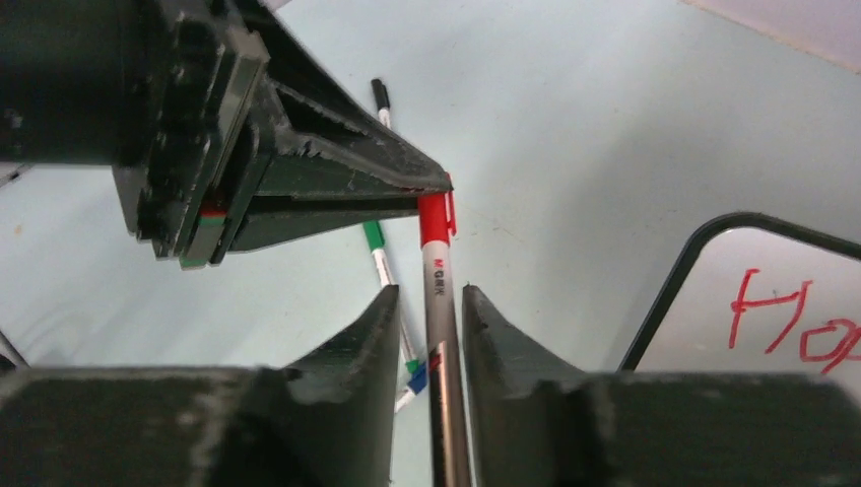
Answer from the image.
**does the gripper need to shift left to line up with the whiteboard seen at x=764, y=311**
Nope.

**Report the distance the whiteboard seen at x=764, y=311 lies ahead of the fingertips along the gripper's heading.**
About 1.0 centimetres.

